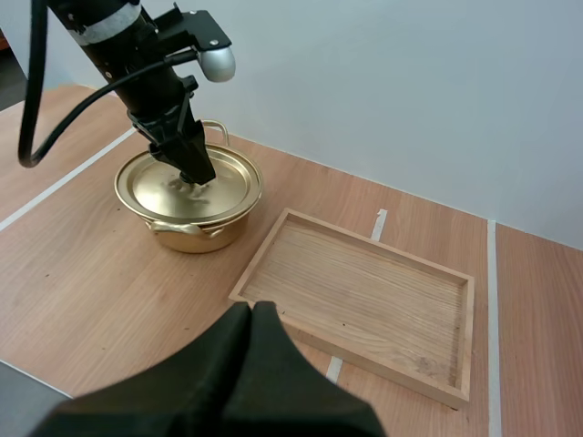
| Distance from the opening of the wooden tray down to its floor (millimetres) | 15 |
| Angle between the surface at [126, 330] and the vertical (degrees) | 90 |
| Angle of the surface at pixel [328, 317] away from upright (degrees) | 90 |
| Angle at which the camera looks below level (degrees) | 46 |
